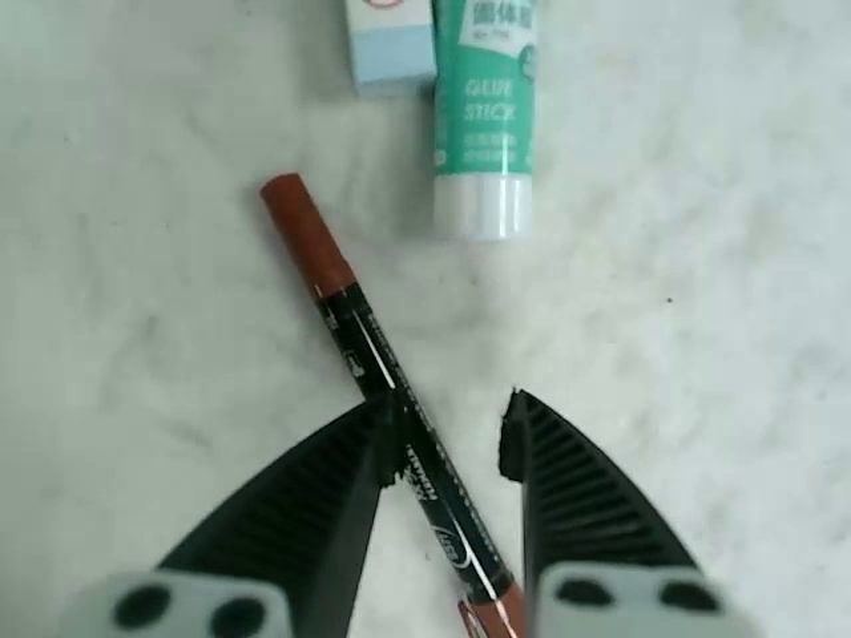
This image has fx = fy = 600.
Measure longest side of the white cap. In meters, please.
0.019 m
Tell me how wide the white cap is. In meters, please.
0.013 m
